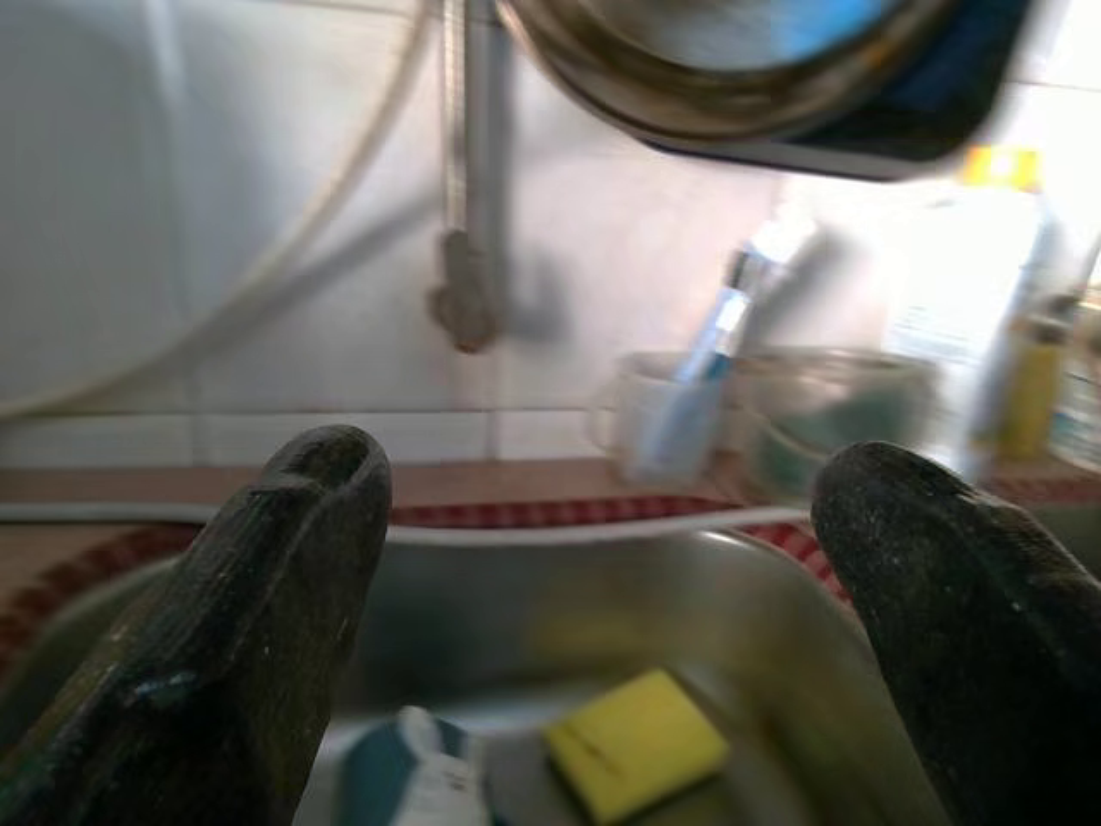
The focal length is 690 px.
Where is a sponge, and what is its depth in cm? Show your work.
Position in the image: (633, 742)
Opposite edges: (570, 783), (701, 711)
Apparent span = √((701 - 570)² + (783 - 711)²) = 149 px
True span ≈ 9.6 cm
Depth = focal length × true span / apparent span = 690 × 9.6 / 149 = 44.5 cm
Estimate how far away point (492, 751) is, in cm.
43.1
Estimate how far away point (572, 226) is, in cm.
44.7
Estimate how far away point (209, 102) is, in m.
0.379
